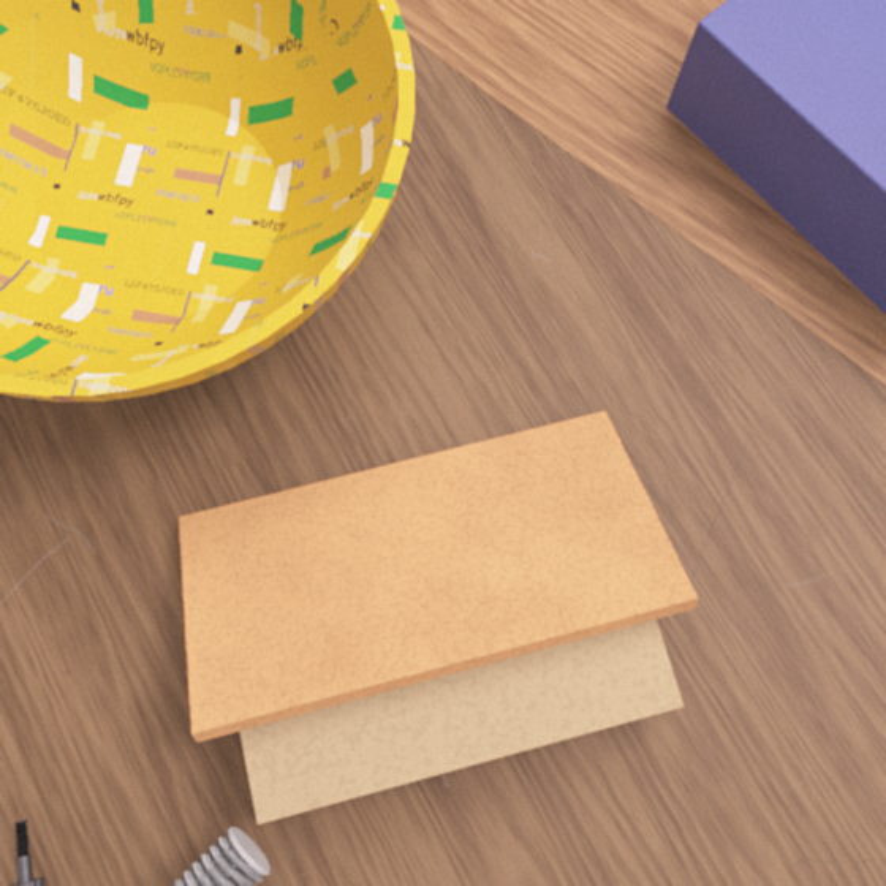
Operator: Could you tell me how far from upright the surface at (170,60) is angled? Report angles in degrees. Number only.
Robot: 47
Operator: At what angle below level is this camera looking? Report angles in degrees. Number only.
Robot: 74
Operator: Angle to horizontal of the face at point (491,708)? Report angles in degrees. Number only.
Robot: 0
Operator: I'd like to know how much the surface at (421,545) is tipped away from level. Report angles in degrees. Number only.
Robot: 26
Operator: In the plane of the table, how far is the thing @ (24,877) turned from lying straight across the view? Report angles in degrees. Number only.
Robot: 78
